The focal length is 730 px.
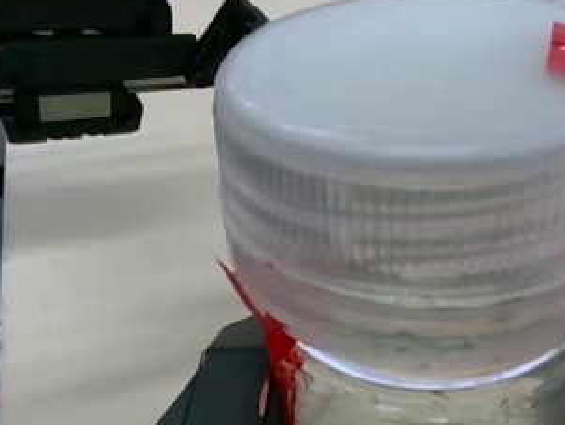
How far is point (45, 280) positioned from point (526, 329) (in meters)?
0.297

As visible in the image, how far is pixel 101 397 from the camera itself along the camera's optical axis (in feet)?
0.903

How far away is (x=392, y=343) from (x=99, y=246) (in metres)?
0.302

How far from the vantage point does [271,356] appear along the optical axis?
0.236 feet

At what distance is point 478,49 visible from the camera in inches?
2.70

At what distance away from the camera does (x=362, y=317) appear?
2.36 inches

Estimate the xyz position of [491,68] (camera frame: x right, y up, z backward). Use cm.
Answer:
(1.9, 1.3, -6.5)

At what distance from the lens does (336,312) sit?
0.061 m

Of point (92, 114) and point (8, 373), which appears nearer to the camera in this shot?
point (92, 114)

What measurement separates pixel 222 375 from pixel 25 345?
249 millimetres

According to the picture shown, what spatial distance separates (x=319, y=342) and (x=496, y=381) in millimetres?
16

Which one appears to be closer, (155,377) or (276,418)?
(276,418)

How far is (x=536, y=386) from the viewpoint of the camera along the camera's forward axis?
6.4cm

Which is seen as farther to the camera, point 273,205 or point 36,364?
point 36,364

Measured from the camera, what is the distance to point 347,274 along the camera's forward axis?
58 millimetres

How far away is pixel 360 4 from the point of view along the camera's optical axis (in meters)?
0.080

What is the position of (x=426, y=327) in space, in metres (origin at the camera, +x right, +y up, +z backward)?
(0.012, -0.009, -0.059)

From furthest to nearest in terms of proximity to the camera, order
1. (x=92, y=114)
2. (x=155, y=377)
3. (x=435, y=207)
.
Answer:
1. (x=155, y=377)
2. (x=92, y=114)
3. (x=435, y=207)

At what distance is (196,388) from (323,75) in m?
0.032

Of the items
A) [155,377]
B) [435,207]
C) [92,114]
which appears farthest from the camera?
[155,377]

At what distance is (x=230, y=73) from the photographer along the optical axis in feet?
0.219

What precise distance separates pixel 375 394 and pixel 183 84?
15.0 centimetres

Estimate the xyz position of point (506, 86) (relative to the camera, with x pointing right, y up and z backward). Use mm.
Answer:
(19, 11, -62)
